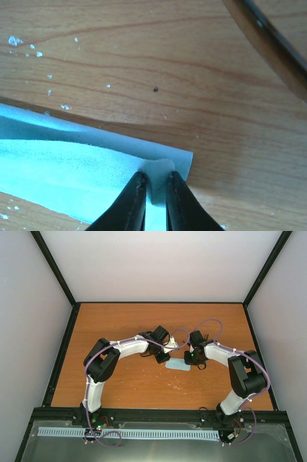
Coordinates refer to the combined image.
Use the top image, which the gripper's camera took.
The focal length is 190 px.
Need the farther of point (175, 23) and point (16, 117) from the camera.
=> It's point (16, 117).
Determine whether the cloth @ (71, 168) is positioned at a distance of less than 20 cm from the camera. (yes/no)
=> yes
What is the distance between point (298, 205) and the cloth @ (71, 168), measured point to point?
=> About 12 cm.
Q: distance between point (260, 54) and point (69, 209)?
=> roughly 14 cm
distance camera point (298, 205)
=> Depth: 9 cm.
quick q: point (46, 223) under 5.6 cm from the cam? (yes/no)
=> no
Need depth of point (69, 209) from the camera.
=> About 12 cm from the camera.
